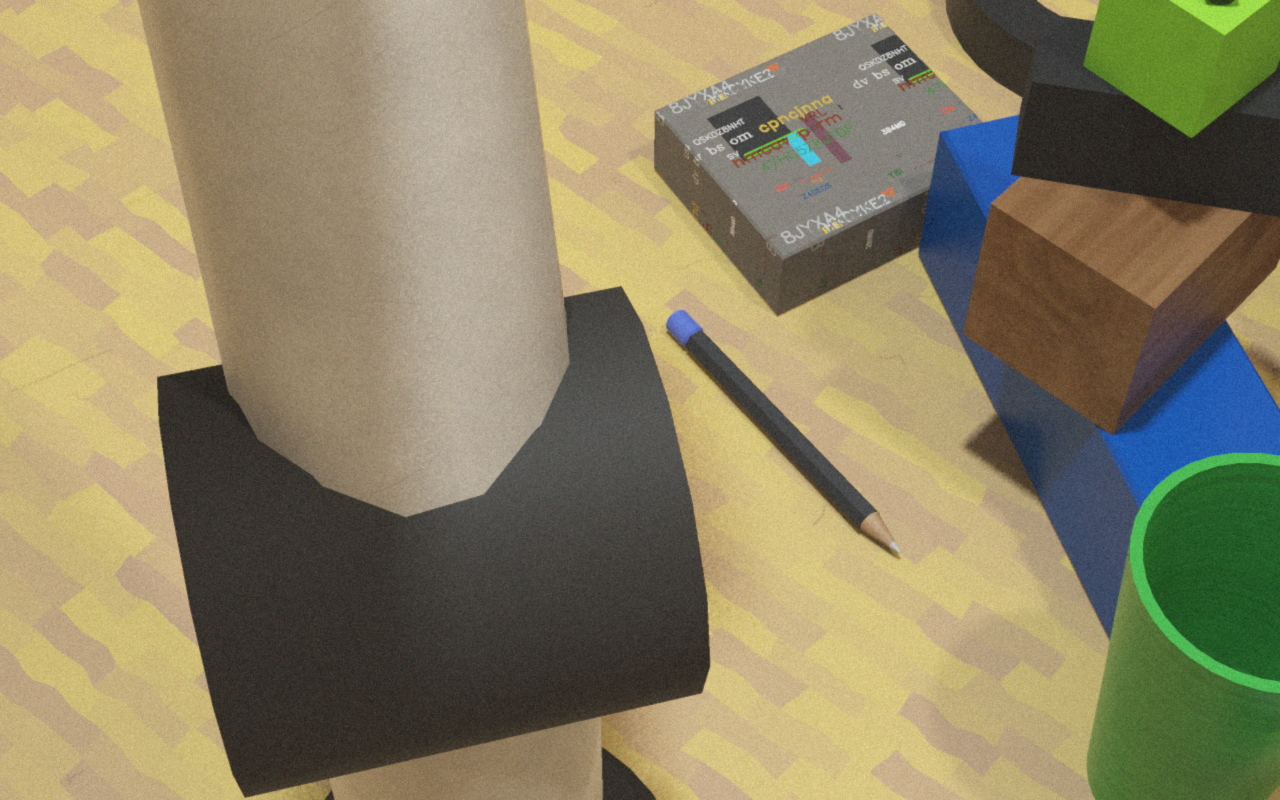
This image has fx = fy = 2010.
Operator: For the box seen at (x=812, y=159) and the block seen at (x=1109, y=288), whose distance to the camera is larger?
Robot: box
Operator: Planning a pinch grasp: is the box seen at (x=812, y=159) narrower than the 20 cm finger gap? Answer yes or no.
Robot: yes
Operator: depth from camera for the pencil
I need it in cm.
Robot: 61.0
